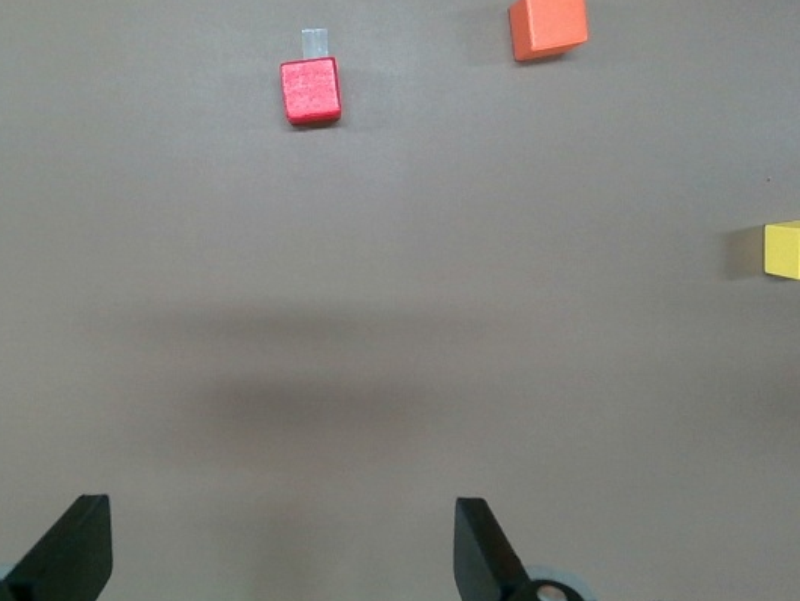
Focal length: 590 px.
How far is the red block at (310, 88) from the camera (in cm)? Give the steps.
Real size ≈ 5.6 cm
Endpoints: (307, 59), (314, 123)
Size in pixels = √((314 − 307)² + (123 − 59)²) = 64 px
Depth = focal length × real size ÷ size in pixels = 590 × 5.6 ÷ 64 = 51.6 cm
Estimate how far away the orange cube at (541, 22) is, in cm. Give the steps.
Real size ≈ 6.3 cm
Endpoints: (512, 28), (586, 14)
Size in pixels = √((586 − 512)² + (28 − 14)²) = 75 px
Depth = focal length × real size ÷ size in pixels = 590 × 6.3 ÷ 75 = 49.6 cm
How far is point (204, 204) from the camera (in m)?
0.592
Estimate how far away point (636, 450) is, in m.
0.634
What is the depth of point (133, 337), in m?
0.620
